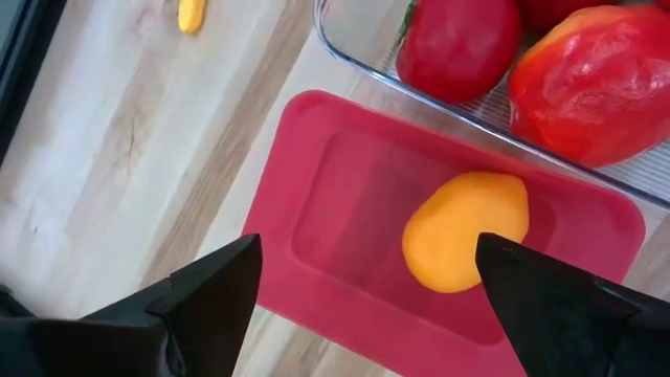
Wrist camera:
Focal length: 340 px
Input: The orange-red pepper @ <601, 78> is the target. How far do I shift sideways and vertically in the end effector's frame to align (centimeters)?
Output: 10.4 cm right, then 5.2 cm up
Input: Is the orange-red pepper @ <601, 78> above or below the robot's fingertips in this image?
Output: above
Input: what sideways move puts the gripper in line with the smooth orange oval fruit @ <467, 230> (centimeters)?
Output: 5.9 cm right
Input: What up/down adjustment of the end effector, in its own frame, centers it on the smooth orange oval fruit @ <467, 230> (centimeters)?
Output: 2.6 cm down
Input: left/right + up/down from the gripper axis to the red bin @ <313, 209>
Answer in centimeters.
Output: 3.0 cm left, then 4.5 cm down
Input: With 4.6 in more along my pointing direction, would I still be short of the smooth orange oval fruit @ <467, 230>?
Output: no
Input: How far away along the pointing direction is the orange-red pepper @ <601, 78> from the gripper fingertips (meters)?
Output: ~0.058 m
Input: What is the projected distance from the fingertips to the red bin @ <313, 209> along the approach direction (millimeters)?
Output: ~141 mm
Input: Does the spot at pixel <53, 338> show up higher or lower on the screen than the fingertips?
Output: lower
